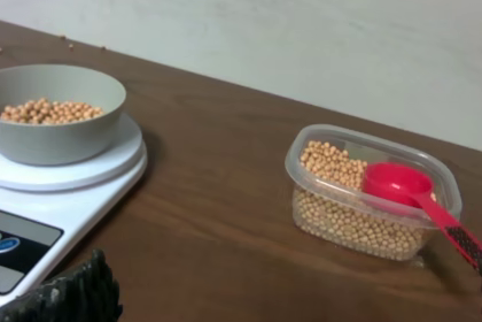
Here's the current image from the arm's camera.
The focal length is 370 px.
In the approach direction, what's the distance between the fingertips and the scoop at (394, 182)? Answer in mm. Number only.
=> 240
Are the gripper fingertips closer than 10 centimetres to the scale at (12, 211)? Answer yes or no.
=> No
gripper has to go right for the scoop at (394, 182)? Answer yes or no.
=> Yes
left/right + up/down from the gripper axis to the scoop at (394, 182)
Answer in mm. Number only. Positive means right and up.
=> [97, -103]
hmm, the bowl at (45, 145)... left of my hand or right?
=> left
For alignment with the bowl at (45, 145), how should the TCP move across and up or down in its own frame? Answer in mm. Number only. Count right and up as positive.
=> [-188, -42]
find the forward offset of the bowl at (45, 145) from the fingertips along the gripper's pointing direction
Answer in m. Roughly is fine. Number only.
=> 0.18
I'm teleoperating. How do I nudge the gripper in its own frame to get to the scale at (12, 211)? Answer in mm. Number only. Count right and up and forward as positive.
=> [-211, -86, 161]
